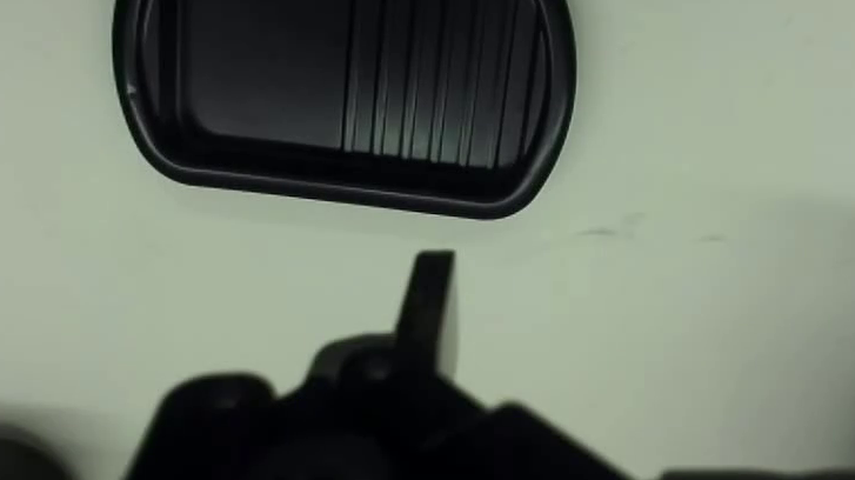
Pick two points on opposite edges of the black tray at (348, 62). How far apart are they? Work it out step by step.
Real span ≈ 25.9 cm
Opposite edges: (114, 39), (573, 94)
Apparent span = √((573 − 114)² + (94 − 39)²) = 462 px
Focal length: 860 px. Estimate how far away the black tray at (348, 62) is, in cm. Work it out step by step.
Depth = focal length × real span ÷ apparent span = 860 × 25.9 ÷ 462 = 48.2 cm
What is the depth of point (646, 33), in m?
0.500
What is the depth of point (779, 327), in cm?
55.7
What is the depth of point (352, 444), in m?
0.112
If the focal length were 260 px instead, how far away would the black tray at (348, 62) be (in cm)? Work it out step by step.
Depth = focal length × real span ÷ apparent span = 260 × 25.9 ÷ 462 = 14.6 cm
